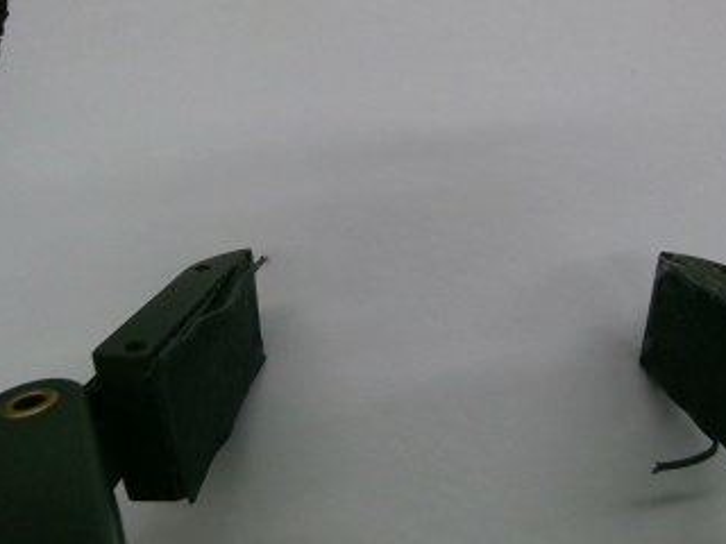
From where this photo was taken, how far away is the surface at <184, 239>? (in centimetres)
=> 11.3 centimetres
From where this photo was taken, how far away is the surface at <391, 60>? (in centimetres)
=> 13.7 centimetres
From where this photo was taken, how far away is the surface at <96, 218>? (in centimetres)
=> 12.2 centimetres
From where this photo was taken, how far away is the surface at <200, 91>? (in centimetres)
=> 13.7 centimetres
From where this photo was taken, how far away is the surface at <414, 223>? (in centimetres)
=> 11.4 centimetres
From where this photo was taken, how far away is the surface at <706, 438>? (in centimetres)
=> 8.0 centimetres
